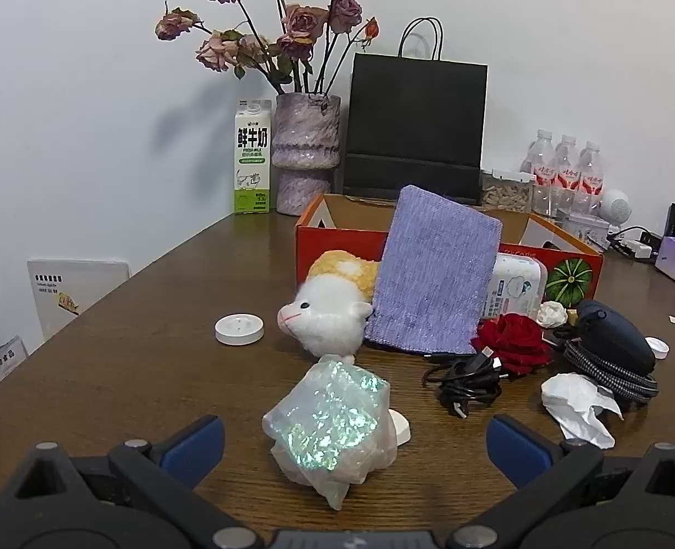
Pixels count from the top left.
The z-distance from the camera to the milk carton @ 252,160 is eighty centimetres.
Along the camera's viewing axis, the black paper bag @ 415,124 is seventy-three centimetres out.
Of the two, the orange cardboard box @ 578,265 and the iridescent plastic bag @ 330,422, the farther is the orange cardboard box.
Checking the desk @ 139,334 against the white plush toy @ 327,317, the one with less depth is the white plush toy.
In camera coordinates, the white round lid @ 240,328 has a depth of thirty-three centimetres.
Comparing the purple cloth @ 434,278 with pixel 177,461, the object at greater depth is the purple cloth @ 434,278.
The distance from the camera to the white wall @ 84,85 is eighty-seven centimetres.
